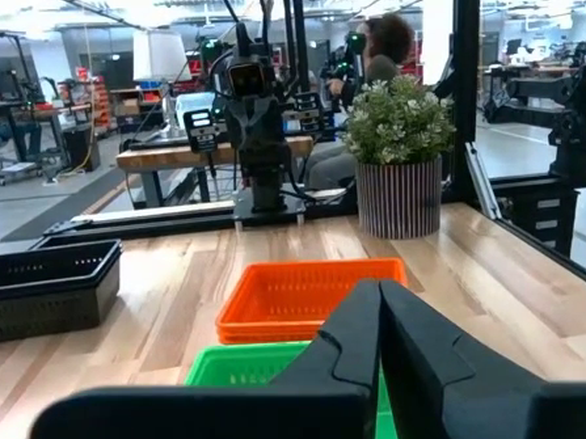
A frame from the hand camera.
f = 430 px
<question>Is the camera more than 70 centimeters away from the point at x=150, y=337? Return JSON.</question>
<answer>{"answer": false}</answer>
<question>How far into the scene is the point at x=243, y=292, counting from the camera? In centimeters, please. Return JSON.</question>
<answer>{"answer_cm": 39.1}</answer>
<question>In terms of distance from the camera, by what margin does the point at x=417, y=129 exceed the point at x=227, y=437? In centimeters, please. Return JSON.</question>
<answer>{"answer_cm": 54.6}</answer>
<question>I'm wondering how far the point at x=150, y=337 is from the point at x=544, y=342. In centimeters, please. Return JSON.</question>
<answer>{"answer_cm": 39.5}</answer>
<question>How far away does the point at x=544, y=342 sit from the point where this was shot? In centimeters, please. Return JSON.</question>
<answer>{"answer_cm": 36.6}</answer>
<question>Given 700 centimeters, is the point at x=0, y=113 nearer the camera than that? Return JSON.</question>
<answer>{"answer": true}</answer>
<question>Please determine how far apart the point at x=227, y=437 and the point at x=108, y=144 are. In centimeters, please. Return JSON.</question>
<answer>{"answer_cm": 559.9}</answer>
